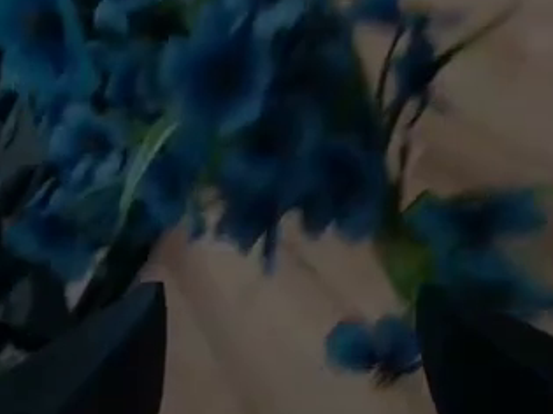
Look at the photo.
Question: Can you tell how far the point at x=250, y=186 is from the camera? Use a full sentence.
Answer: Measured from the camera, the point at x=250, y=186 is 0.180m away.

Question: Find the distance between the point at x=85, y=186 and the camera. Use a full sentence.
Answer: The image puts the point at x=85, y=186 at a depth of 0.181m.

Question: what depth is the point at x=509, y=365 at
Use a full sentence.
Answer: In camera coordinates, the point at x=509, y=365 has a depth of 0.078m.

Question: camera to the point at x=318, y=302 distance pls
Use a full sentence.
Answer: In camera coordinates, the point at x=318, y=302 has a depth of 0.485m.

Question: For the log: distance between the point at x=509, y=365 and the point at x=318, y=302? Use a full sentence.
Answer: The real-world distance between the point at x=509, y=365 and the point at x=318, y=302 is approximately 0.411m.

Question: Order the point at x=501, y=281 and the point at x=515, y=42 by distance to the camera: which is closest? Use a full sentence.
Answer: Comparing how far the point at x=501, y=281 and the point at x=515, y=42 are from the camera, the nearer is the point at x=501, y=281.

